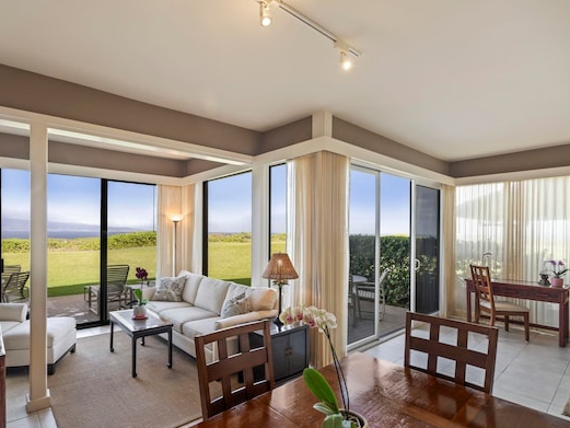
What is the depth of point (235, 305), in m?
3.64
